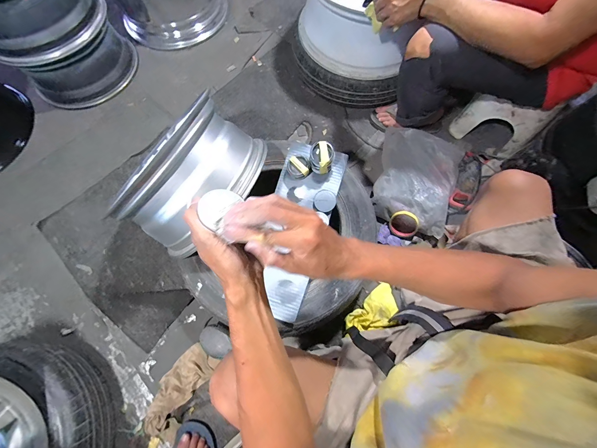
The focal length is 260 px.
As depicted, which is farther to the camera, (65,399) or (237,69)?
(237,69)

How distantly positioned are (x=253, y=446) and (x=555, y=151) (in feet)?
3.481

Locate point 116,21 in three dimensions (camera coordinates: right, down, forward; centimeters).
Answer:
(-77.7, -86.6, 110.6)

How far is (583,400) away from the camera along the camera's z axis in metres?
0.178

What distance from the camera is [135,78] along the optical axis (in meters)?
1.041

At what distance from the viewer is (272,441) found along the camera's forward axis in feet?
0.936

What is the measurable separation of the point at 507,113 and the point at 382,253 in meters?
0.801

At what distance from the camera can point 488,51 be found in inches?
21.71

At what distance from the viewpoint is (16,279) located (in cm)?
82.1

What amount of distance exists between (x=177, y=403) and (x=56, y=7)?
127.6cm

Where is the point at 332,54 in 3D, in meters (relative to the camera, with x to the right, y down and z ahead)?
(0.111, -0.548, 0.836)

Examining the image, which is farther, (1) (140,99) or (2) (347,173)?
(1) (140,99)

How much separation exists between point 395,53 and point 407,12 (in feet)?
0.875

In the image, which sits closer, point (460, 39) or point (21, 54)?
point (460, 39)

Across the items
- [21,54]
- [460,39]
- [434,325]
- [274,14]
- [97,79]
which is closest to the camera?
[434,325]

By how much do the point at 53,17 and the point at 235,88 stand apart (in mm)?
597

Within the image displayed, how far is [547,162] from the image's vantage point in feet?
2.573

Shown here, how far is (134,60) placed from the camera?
3.547 ft

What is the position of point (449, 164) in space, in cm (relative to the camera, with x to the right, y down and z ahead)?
(45.4, -17.9, 78.2)

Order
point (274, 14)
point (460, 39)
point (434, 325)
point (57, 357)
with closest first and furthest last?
point (434, 325) < point (460, 39) < point (57, 357) < point (274, 14)

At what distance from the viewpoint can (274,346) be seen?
31.9 cm

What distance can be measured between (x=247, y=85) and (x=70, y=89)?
0.687m

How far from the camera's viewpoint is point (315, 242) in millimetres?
287
